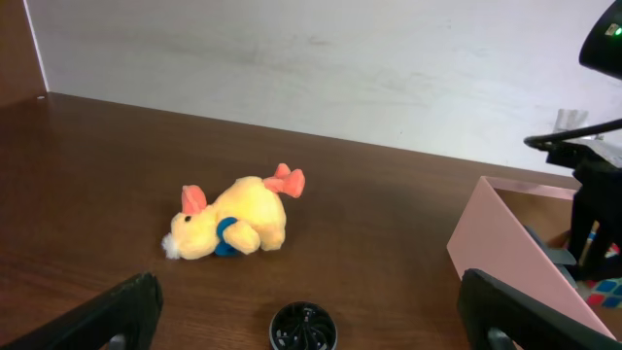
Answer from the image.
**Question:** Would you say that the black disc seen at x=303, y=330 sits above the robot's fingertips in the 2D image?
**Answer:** No.

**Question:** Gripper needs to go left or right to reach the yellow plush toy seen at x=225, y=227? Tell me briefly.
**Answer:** Left, no doubt.

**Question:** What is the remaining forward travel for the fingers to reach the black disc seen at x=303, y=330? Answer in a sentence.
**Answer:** The black disc seen at x=303, y=330 is 0.091m ahead.

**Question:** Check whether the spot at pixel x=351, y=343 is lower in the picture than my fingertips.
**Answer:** Yes.

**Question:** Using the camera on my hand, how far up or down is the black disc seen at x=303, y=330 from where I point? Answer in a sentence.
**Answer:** Jog 0.136m down.

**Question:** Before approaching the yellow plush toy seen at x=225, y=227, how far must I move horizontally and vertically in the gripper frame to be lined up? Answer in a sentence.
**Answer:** Go 0.082m to the left and 0.105m down.

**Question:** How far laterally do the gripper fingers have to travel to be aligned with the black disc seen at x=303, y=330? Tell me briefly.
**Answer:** 0.006m to the left, more or less.

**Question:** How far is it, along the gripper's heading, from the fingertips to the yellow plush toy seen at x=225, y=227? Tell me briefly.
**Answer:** 0.177m or so.

